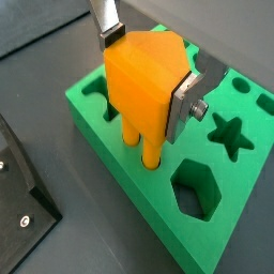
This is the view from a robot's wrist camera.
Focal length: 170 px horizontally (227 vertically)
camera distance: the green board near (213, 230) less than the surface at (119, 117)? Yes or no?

yes

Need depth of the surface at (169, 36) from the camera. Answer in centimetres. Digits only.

14.4

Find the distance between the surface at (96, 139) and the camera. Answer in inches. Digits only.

8.6

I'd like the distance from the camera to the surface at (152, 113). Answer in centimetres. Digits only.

12.3

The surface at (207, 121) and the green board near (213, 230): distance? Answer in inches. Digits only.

4.2

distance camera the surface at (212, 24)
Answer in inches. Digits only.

2.7

